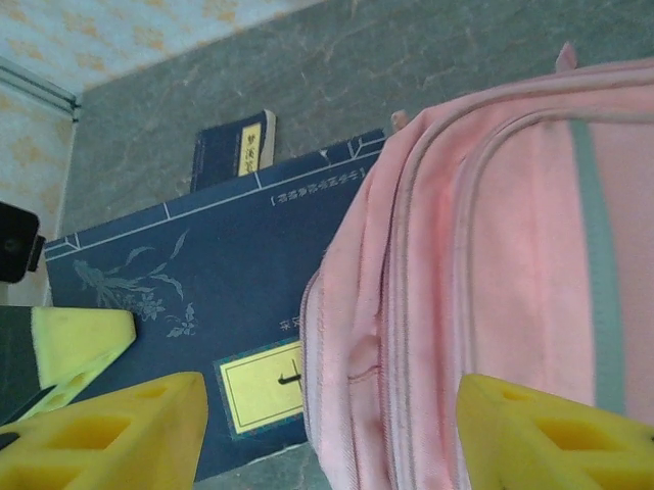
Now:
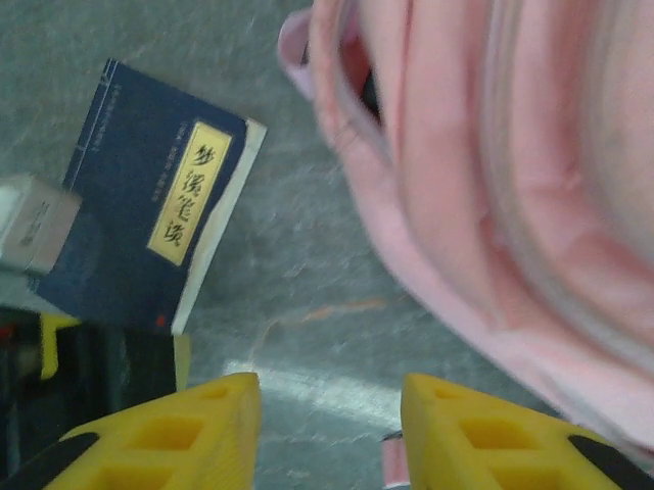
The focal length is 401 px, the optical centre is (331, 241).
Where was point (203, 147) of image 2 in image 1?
hidden
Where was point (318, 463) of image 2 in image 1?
out of view
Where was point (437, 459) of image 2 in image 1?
on the gripper
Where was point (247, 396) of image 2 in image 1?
on the gripper
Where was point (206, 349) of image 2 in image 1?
[274, 468]
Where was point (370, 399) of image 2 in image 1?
out of view
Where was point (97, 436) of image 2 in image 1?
on the gripper
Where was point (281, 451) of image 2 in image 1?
out of view
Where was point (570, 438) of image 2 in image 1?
on the gripper
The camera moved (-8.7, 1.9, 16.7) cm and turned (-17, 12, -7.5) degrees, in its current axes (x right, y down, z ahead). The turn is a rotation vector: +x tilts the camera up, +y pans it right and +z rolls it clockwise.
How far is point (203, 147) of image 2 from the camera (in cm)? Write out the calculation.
In image 1: hidden, so can't triangulate
Depth ≈ 26.7 cm
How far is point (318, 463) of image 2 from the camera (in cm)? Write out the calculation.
In image 1: out of view, so can't triangulate
Depth ≈ 26.1 cm
